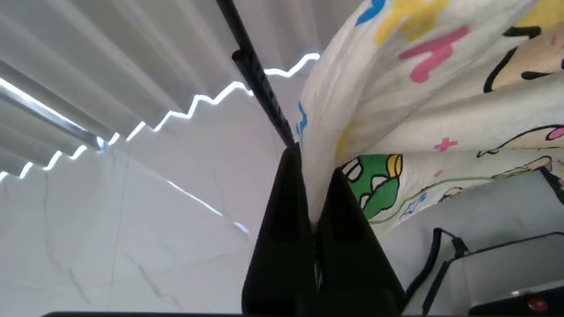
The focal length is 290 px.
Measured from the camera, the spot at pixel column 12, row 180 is 153.0 centimeters away.
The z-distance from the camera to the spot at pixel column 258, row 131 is 126.0 centimeters.
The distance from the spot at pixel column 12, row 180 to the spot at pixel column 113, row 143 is 62.0 centimeters.
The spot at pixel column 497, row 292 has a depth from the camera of 61.1 centimeters.
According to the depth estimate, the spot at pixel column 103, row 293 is 114.1 centimeters from the camera.
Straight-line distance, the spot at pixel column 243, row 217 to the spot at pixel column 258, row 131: 38.3 centimeters.
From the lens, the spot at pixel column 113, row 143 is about 145.8 centimeters away.
